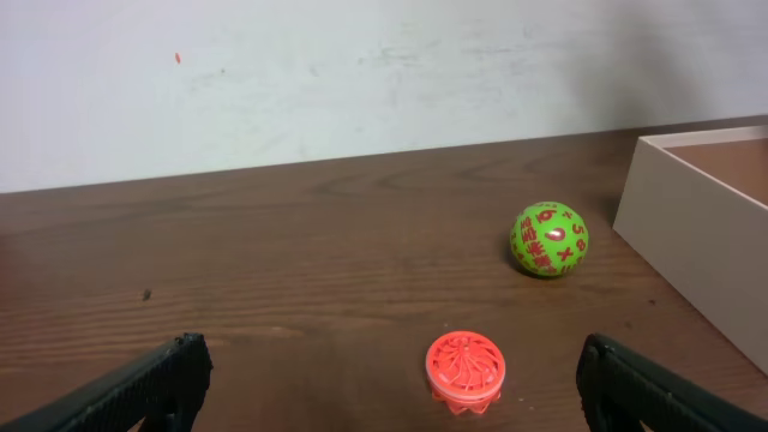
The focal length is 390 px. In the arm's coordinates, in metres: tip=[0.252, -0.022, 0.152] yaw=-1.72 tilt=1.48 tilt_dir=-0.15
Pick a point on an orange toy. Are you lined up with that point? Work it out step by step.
Orange toy: pixel (465, 359)
Spot straight below the gripper: below the picture
Offset right in the picture ≈ 0.046 m
Offset up in the picture ≈ 0.108 m
Picture right, in the arm's axes = (cos(yaw), sin(yaw)) = (cos(-1.72), sin(-1.72)) = (-0.149, -0.989)
Picture up, in the arm's axes = (-sin(yaw), cos(yaw)) = (0.989, -0.149)
Move = offset right × picture right + offset up × picture up = 0.046 × (-0.149, -0.989) + 0.108 × (0.989, -0.149) = (0.100, -0.062) m
Goal = tip + move = (0.252, -0.022) + (0.100, -0.062) = (0.352, -0.084) m
Length of the move = √(0.100² + (-0.062)²) = 0.118 m
Lined up (within 0.02 m)? 0.118 ≥ 0.02, so no
